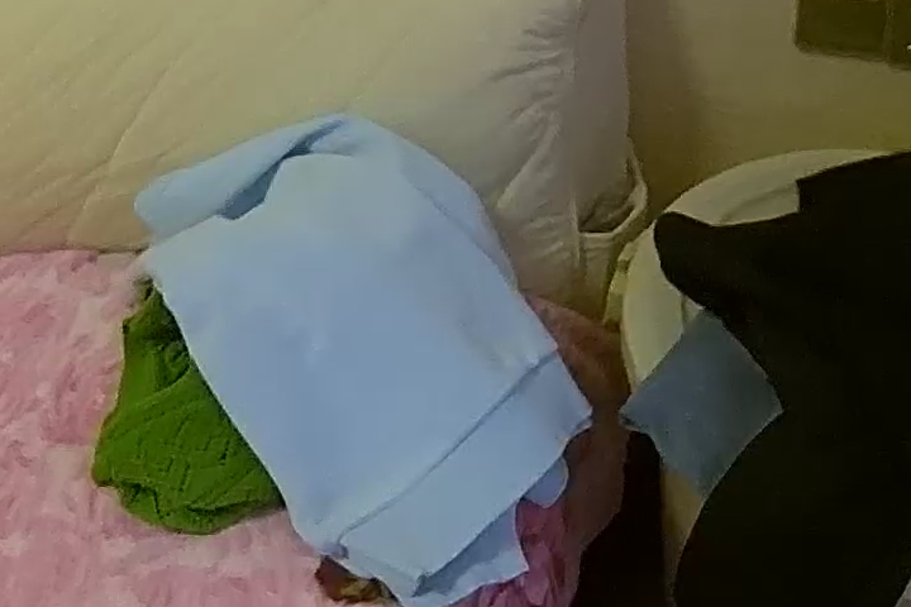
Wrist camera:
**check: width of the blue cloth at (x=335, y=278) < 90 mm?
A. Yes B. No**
B

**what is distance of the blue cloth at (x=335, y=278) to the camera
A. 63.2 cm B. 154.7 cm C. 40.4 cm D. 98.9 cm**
A

